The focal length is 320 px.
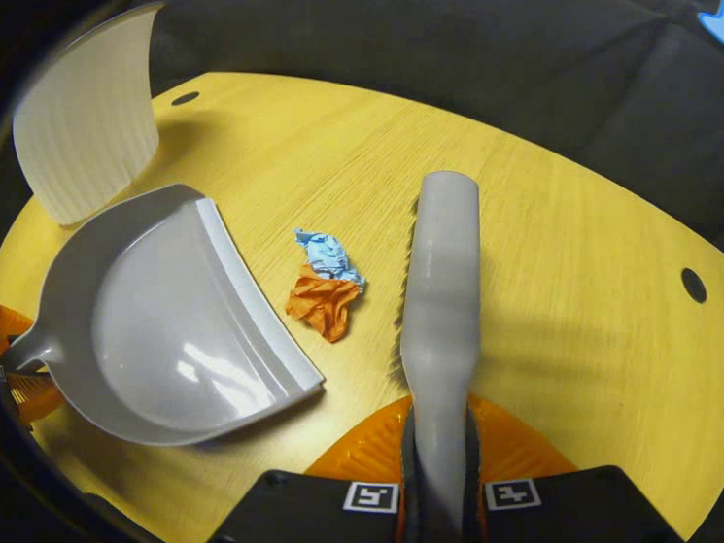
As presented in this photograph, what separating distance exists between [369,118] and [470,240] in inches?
10.82

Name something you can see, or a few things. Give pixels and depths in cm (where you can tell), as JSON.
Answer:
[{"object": "trash", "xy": [325, 287]}, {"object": "broom", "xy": [438, 301], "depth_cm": 12.2}]

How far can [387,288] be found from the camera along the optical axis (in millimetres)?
212

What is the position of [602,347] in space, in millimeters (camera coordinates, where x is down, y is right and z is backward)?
(64, 178, -185)

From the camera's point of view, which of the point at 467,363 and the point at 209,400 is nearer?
the point at 467,363

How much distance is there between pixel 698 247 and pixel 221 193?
58.3cm

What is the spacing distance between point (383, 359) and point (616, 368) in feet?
0.585

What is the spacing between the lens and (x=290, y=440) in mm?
157

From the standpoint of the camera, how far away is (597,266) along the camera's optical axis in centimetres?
22.7

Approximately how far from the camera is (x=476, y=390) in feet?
0.567

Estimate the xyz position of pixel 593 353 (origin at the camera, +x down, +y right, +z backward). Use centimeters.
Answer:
(6.7, 16.7, -18.3)

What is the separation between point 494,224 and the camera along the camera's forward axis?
246mm

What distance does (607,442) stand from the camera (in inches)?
5.59

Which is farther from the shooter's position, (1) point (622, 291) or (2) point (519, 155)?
(2) point (519, 155)

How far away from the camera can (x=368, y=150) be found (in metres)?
0.297

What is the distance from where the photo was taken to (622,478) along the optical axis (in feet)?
0.149

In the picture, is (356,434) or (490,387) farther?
(490,387)

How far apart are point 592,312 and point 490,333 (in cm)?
9.7
